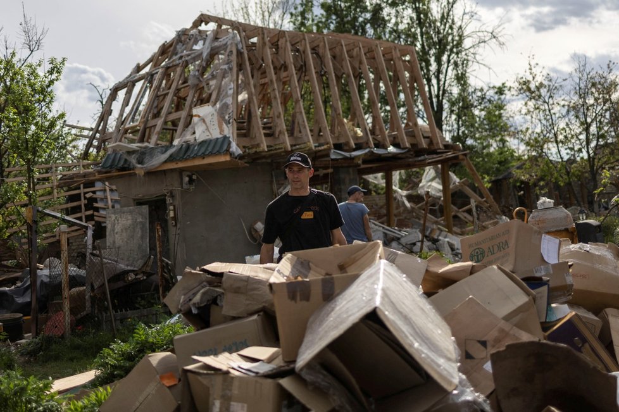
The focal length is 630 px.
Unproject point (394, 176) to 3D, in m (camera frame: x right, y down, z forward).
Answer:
(3.52, -1.23, 26.19)

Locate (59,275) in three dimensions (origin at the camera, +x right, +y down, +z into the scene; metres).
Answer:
(-4.00, 1.11, 10.12)

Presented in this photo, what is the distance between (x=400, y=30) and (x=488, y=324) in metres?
26.5

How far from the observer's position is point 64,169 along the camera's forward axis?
2053 cm

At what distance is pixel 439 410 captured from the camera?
2.77 metres

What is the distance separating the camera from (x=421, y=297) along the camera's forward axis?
10.6 feet

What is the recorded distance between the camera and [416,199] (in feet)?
92.9

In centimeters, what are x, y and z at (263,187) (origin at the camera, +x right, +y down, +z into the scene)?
(-97, -39, 1345)

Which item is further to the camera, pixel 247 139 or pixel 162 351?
pixel 247 139

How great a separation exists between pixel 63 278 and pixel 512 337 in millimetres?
6920

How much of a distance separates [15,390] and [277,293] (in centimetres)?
224

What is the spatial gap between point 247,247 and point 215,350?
9.42 metres

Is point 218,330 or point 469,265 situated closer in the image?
point 218,330

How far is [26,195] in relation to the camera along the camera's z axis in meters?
11.1

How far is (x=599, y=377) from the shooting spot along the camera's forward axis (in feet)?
10.0

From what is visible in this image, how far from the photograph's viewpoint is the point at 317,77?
50.0 feet

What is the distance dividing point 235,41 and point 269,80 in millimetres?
1033

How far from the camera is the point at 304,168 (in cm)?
500

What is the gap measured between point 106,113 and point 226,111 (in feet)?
12.9

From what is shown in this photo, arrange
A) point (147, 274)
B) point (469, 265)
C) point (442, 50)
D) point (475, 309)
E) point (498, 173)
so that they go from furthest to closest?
point (498, 173), point (442, 50), point (147, 274), point (469, 265), point (475, 309)

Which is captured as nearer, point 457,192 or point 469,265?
point 469,265

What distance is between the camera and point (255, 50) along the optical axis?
44.7ft

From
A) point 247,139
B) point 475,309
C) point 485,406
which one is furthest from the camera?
point 247,139
